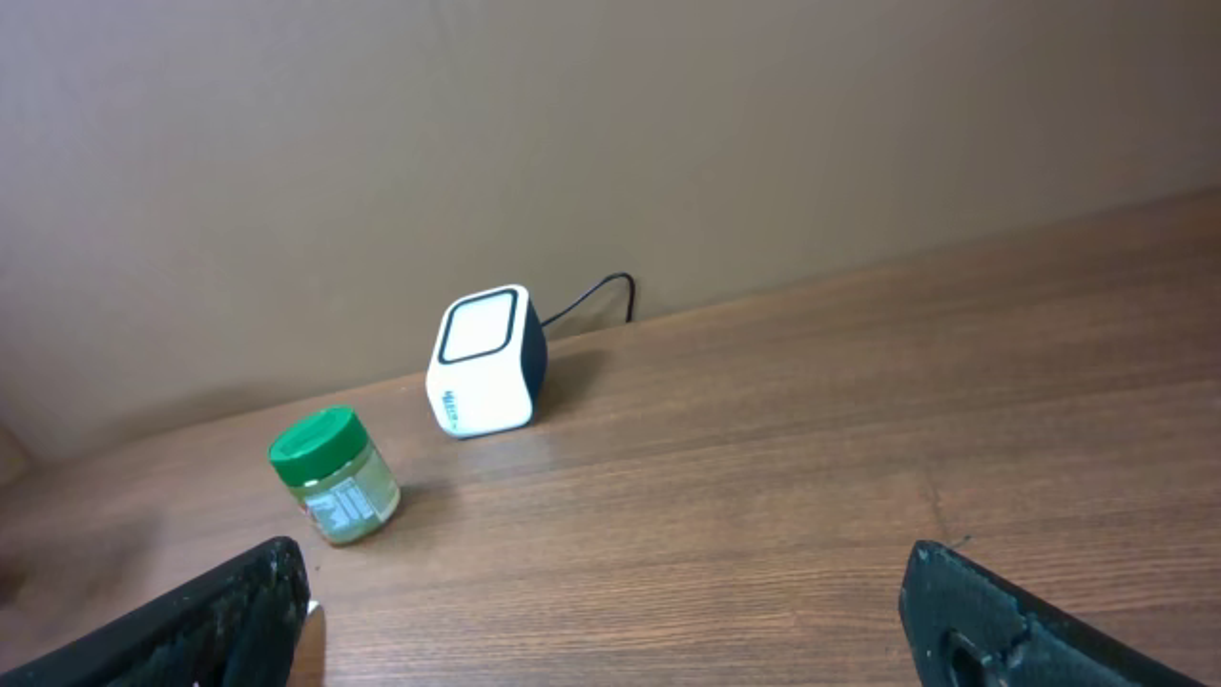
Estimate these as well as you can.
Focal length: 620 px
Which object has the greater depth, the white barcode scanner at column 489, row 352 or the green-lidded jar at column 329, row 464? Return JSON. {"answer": "white barcode scanner"}
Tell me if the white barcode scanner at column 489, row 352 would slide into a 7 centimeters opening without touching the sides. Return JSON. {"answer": false}
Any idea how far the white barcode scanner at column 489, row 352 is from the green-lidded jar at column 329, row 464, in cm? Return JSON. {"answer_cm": 15.4}
